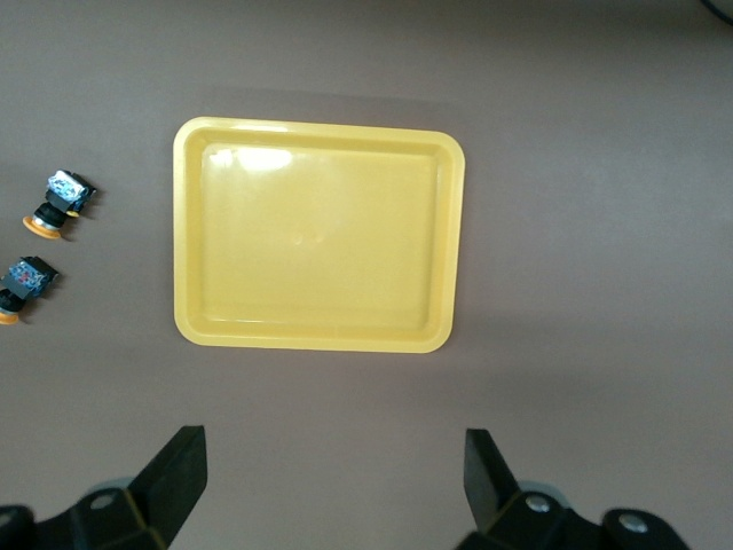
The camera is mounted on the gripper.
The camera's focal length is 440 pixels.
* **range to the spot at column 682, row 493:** 61.6 centimeters
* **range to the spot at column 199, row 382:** 56.2 centimeters
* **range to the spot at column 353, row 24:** 51.6 centimeters
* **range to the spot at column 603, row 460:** 60.3 centimeters
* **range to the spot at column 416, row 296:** 56.3 centimeters
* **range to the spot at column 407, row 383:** 57.5 centimeters
